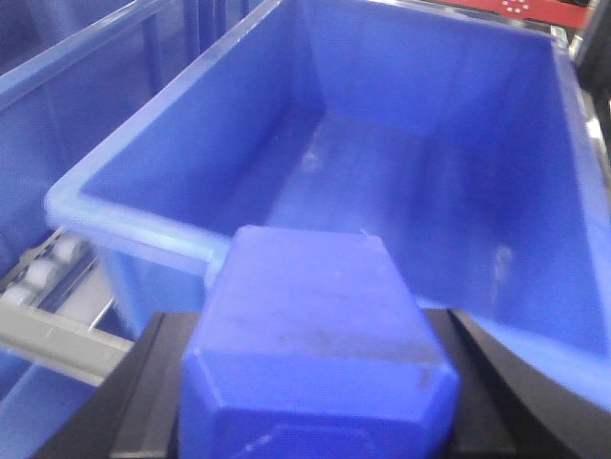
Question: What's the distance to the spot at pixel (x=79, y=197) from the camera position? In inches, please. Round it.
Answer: 12 inches

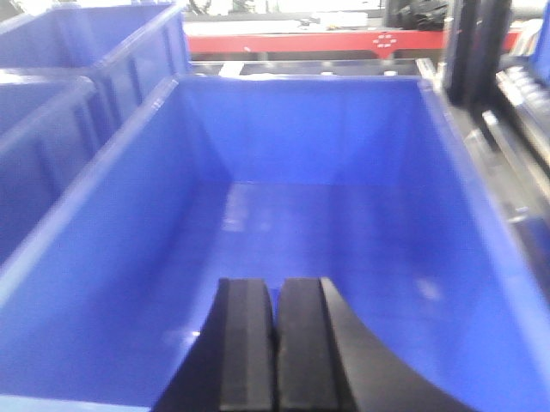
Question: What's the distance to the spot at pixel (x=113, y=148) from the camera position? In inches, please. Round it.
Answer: 17 inches

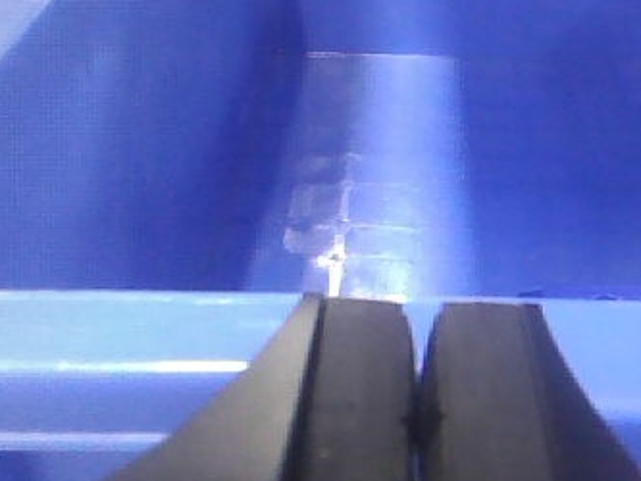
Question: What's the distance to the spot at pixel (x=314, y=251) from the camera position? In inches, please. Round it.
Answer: 17 inches

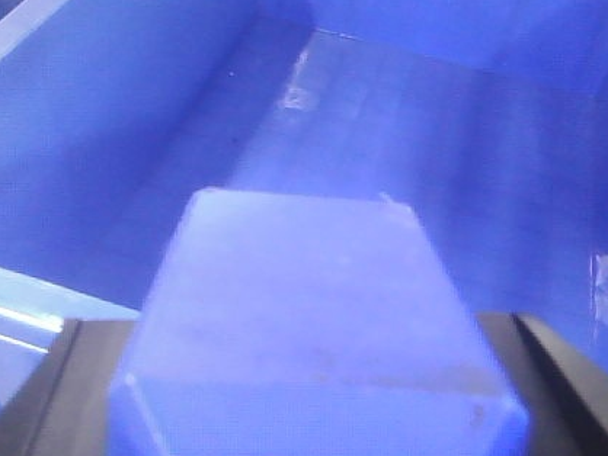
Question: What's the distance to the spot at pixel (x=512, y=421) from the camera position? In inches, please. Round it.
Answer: 3 inches

